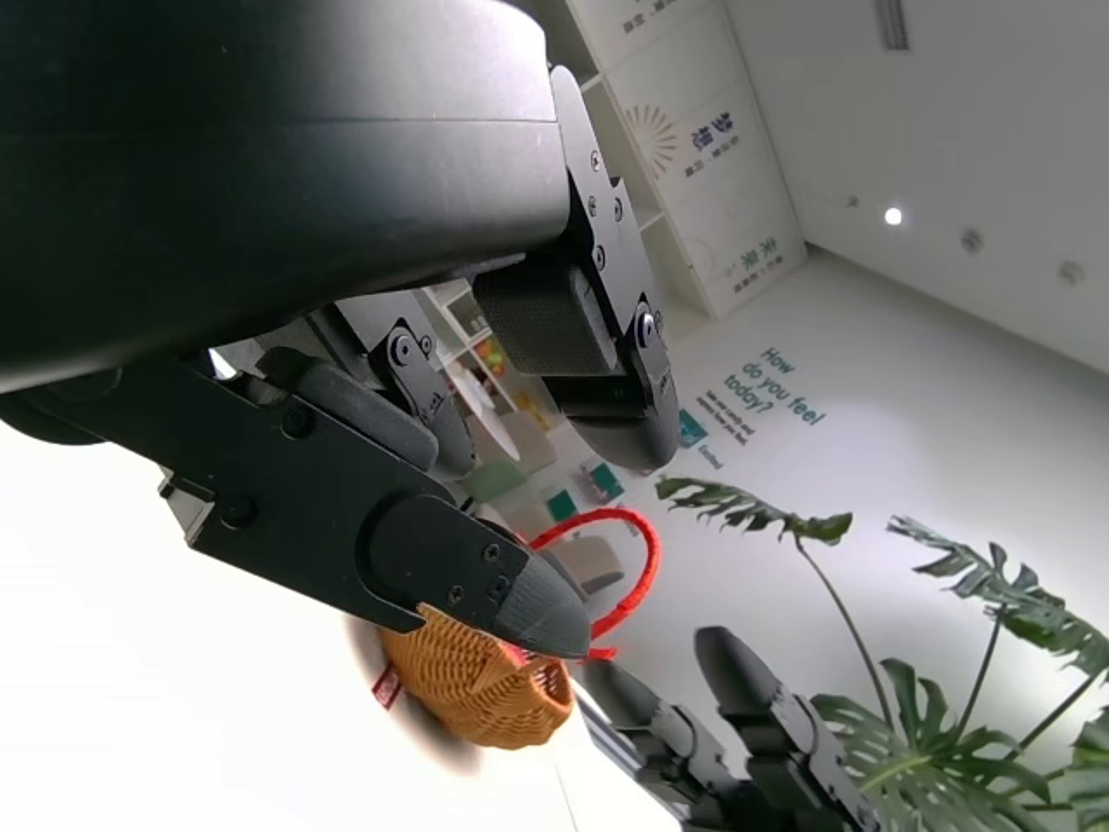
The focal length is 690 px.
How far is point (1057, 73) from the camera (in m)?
2.115
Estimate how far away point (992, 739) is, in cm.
141.0
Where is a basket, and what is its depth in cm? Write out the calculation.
Pixel: (503, 697)
Edges: (385, 648), (563, 721)
Size in pixels = √((563 − 385)² + (721 − 648)²) = 192 px
True size ≈ 13.8 cm
Distance = focal length × true size ÷ size in pixels = 690 × 13.8 ÷ 192 = 49.6 cm
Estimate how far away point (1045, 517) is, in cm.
254.6
